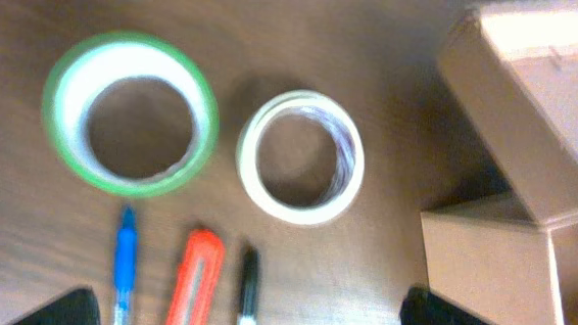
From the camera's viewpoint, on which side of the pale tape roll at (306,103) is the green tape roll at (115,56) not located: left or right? right
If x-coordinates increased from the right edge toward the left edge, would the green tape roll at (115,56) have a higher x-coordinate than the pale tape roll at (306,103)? yes
